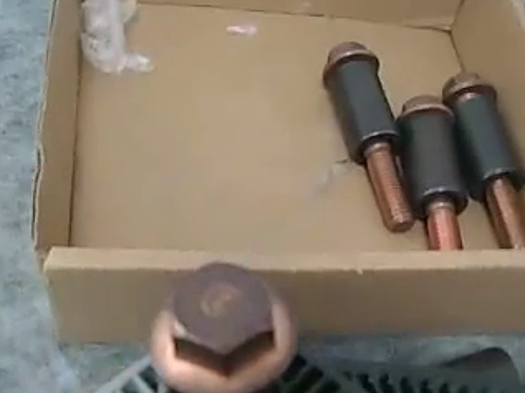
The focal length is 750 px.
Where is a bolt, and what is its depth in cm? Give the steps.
Location: (222, 327)
Edges: (168, 305), (282, 369)
Size in pixels = sqrt((282 - 168)**2 + (369 - 305)**2) = 131 px
Physical size ~ 1.9 cm
Depth = focal length * physical size / size in pixels = 750 * 1.9 / 131 = 10.9 cm
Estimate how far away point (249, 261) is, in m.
0.18
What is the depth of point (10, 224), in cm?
22.4
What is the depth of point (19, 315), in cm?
20.7
